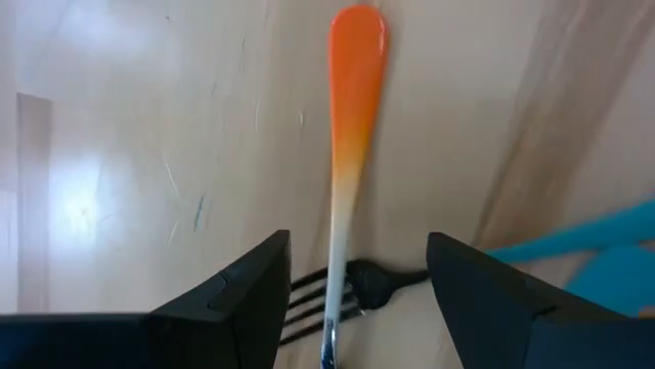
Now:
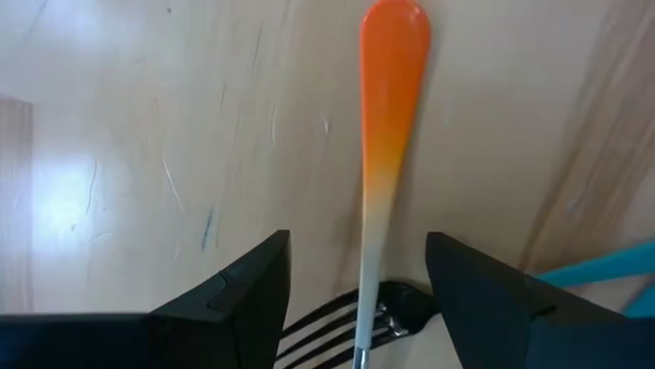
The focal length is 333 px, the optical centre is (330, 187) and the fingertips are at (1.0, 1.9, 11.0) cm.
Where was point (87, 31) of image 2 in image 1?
[100, 37]
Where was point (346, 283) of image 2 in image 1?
[320, 259]
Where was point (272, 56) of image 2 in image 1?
[255, 57]
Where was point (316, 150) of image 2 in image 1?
[293, 140]
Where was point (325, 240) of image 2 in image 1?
[303, 223]
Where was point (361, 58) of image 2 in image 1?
[330, 58]
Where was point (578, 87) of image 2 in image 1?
[518, 85]
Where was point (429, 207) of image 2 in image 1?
[392, 195]
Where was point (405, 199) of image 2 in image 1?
[370, 186]
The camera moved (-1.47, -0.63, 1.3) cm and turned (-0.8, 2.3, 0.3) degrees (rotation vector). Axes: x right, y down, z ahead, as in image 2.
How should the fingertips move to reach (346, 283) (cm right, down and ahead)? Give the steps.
Match in image 1: (320, 259)
Lens distortion: small
Corrected for the turn = (320, 259) rotated by (0.8, -2.3, -0.3) degrees = (307, 254)
Disparity in x = 307 - 346 = -39 px
Pixels from centre = 307 - 330 = -23 px
Depth = (focal length * move right - pixels from centre * move ahead) / disparity = (333 * (-1.47) - (-23) * 1.3) / (-39) = (-489.51 - (-29.9)) / (-39) = -459.61 / (-39) = 11.8 cm
Right of the camera = (x - centre x) * depth / focal length = (346 - 330) * 11.8 / 333 = 0.6 cm
Down from the camera = (y - centre y) * depth / focal length = (283 - 187) * 11.8 / 333 = 3.4 cm
From the fingertips = (right, down, depth) - fingertips = (0.6, 3.4, 11.8) - (1.0, 1.9, 11.0) = (-0.4, 1.5, 0.8) cm
Would closing now pinch that exact spot? maybe
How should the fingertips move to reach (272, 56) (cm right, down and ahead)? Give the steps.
Match in image 1: (255, 57)
Lens distortion: small
Corrected for the turn = (255, 57) rotated by (0.8, -2.3, -0.3) degrees = (240, 51)
Disparity in x = 240 - 272 = -32 px
Pixels from centre = 240 - 330 = -90 px
Depth = (focal length * move right - pixels from centre * move ahead) / disparity = (333 * (-1.47) - (-90) * 1.3) / (-32) = (-489.51 - (-117)) / (-32) = -372.51 / (-32) = 11.6 cm
Right of the camera = (x - centre x) * depth / focal length = (272 - 330) * 11.6 / 333 = -2.0 cm
Down from the camera = (y - centre y) * depth / focal length = (56 - 187) * 11.6 / 333 = -4.6 cm
From the fingertips = (right, down, depth) - fingertips = (-2.0, -4.6, 11.6) - (1.0, 1.9, 11.0) = (-3.0, -6.5, 0.6) cm
Would closing now pinch that exact spot? no
